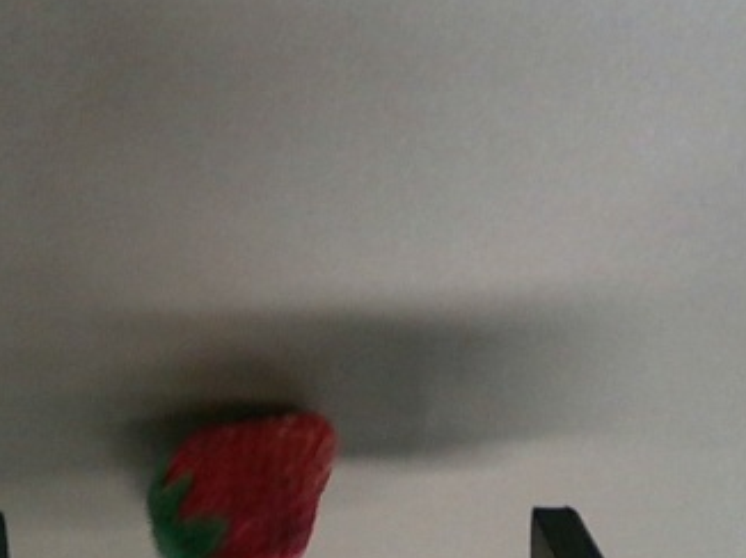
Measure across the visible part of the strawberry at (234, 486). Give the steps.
Actual size ≈ 2.7 cm
Opposite edges: (179, 449), (311, 537)
Size in pixels = sqrt((311 - 179)^2 + (537 - 449)^2) = 159 px
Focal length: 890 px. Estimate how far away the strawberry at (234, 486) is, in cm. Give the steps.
Depth = focal length * actual size / size in pixels = 890 * 2.7 / 159 = 15.1 cm
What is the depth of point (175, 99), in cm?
13.1
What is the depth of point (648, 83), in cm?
14.0
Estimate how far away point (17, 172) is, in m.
0.133
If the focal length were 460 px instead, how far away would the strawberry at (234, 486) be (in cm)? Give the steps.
Depth = focal length * actual size / size in pixels = 460 * 2.7 / 159 = 7.8 cm
